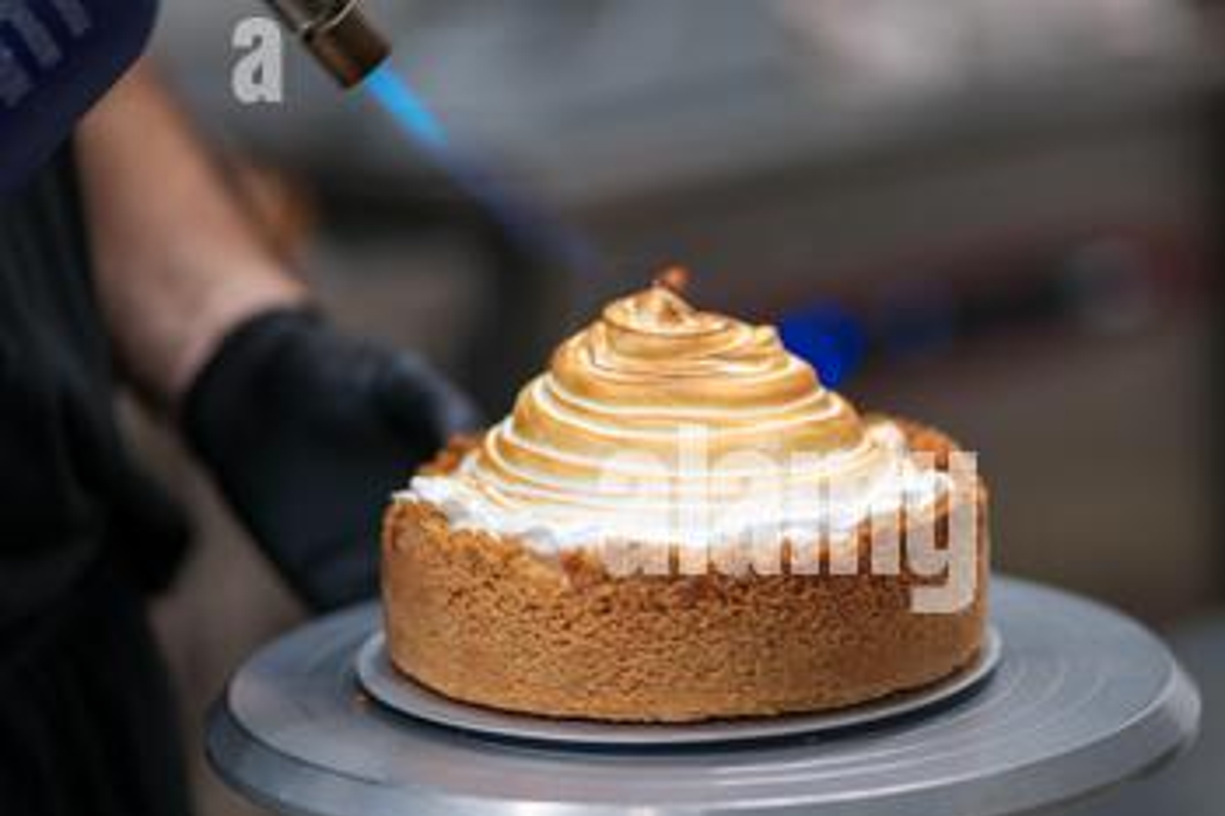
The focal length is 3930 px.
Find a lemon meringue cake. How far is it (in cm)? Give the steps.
Position in the image: (684, 537)
Opposite edges: (383, 544), (985, 537)
Size in pixels = √((985 - 383)² + (544 - 537)²) = 602 px
Real size ≈ 18.4 cm
Depth = focal length · real size / size in pixels = 3930 · 18.4 / 602 = 120.1 cm
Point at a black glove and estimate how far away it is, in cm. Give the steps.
Position in the image: (316, 443)
Opposite edges: (288, 313), (355, 600)
Size in pixels = √((355 - 288)² + (600 - 313)²) = 295 px
Real size ≈ 11.3 cm
Depth = focal length · real size / size in pixels = 3930 · 11.3 / 295 = 150.5 cm
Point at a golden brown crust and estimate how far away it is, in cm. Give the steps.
Position in the image: (656, 628)
Opposite edges: (390, 614), (978, 635)
Size in pixels = √((978 - 390)² + (635 - 614)²) = 588 px
Real size ≈ 17.8 cm
Depth = focal length · real size / size in pixels = 3930 · 17.8 / 588 = 119.0 cm
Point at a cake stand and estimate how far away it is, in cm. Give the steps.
Position in the image: (715, 810)
Opposite edges: (239, 789), (1191, 733)
Size in pixels = √((1191 - 239)² + (789 - 733)²) = 954 px
Real size ≈ 28.3 cm
Depth = focal length · real size / size in pixels = 3930 · 28.3 / 954 = 116.6 cm
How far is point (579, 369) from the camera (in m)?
1.228
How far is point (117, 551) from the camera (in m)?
1.524
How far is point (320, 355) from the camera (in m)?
1.509
